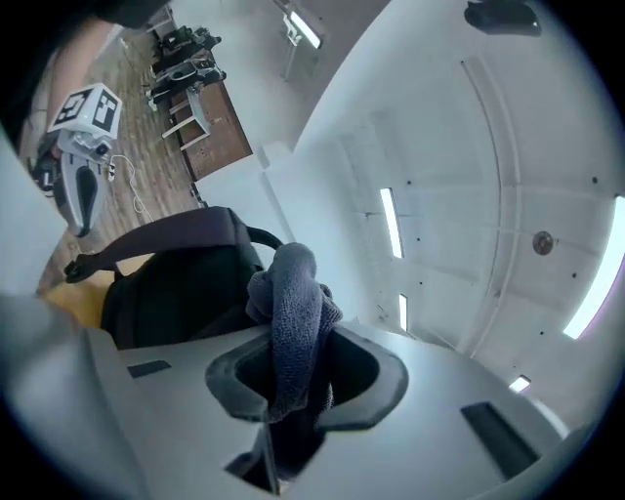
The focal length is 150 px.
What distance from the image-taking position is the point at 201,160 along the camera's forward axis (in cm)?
250.1

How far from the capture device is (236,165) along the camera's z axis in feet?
8.788

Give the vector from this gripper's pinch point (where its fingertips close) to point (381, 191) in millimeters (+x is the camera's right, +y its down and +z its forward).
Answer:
(1111, -913, 1957)

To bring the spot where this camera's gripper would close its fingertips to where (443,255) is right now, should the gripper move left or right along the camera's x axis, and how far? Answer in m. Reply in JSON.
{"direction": "right", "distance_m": 2.369}

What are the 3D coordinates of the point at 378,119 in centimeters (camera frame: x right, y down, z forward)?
(117.9, -219.3, 192.0)

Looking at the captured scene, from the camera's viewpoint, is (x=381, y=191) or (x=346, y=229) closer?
(x=381, y=191)

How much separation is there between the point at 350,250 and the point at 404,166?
2318 mm

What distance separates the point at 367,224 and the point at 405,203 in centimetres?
127.0

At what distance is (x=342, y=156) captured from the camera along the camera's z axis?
3.101 meters

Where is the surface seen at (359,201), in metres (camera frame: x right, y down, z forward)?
(1.228, -1.125, 3.414)

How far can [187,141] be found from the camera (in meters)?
2.273

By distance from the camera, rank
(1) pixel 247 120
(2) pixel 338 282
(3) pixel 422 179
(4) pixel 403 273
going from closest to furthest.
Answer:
(3) pixel 422 179 → (1) pixel 247 120 → (4) pixel 403 273 → (2) pixel 338 282

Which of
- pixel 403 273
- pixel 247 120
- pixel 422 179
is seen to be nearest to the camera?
pixel 422 179

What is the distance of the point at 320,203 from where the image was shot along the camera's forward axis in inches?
130.11

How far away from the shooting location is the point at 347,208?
11.433 ft

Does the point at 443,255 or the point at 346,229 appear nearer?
the point at 443,255

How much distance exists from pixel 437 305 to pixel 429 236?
5.278 feet

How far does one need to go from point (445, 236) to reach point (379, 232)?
1537 millimetres

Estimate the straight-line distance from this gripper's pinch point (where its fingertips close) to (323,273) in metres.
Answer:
3.721

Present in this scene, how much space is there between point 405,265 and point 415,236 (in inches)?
31.71

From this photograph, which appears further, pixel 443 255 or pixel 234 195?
pixel 234 195

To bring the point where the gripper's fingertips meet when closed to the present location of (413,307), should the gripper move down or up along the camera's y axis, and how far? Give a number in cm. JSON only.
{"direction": "down", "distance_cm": 149.5}

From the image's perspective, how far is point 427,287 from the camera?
104.33 inches

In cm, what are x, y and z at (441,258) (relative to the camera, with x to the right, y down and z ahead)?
(236.7, 18.9, 212.1)

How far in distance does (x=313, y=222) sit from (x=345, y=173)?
1399 millimetres

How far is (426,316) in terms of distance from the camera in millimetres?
2909

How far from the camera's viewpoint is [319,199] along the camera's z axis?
129.03 inches
